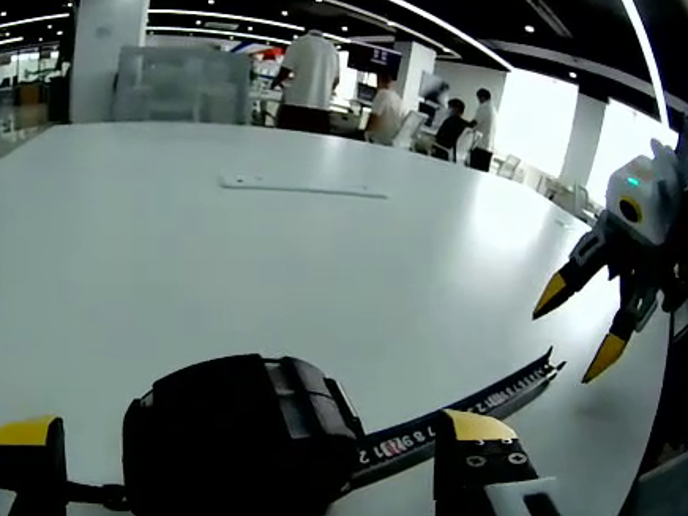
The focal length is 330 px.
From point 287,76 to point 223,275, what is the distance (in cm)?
280.6

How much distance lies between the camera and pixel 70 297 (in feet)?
0.60

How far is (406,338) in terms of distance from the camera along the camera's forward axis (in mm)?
263

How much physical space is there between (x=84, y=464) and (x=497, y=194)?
1171mm

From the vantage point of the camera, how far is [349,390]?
20.1 centimetres

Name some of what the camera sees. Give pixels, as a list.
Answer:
- case (235,463)

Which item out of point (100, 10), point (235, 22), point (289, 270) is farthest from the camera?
point (235, 22)

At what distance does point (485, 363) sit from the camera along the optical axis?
0.26m

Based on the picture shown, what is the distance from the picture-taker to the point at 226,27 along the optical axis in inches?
198.15

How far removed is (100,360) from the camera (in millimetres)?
154

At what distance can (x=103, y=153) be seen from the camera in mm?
472

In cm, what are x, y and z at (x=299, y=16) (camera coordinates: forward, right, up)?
(523.7, -58.7, 466.8)

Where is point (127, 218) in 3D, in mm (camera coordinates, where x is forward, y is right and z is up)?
(302, -230, 43)

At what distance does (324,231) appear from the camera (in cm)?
39.6

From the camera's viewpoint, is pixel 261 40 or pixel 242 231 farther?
pixel 261 40

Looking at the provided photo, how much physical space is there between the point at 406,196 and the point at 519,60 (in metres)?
6.42

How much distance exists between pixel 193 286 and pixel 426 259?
0.28 metres

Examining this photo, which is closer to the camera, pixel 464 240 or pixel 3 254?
pixel 3 254
